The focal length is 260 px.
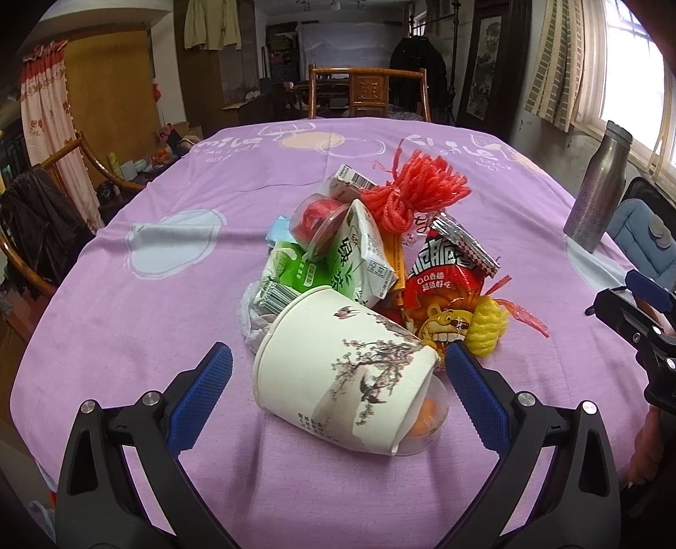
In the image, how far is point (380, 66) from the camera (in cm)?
373.8

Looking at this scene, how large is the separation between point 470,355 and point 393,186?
12.1cm

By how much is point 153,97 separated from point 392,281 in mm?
2748

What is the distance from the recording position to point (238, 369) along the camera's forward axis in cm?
17.3

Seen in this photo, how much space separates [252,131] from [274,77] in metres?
4.839

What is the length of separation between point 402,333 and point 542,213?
1.295 ft

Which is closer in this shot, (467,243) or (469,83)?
(467,243)

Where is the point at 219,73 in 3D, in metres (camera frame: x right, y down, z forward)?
(-1.021, -1.688, 1.577)

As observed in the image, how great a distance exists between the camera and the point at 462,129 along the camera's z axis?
67.7 cm

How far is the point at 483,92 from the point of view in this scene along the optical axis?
1.343 metres

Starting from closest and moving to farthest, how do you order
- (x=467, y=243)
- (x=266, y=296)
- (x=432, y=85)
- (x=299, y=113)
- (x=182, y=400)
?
(x=182, y=400), (x=467, y=243), (x=266, y=296), (x=432, y=85), (x=299, y=113)

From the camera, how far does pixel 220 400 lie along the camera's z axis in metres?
0.154

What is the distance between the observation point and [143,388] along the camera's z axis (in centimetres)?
15.2

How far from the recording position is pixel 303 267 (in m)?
0.200

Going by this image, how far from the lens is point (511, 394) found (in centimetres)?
6.6

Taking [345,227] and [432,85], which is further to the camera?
[432,85]

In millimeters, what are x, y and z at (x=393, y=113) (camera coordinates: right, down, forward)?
(585, -1702, 2423)

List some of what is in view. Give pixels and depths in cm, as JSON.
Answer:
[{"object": "white paper cup", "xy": [342, 372], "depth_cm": 11.0}, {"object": "red snack bag", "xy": [443, 288], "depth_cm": 15.6}, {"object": "purple tablecloth", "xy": [169, 338], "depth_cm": 18.8}]
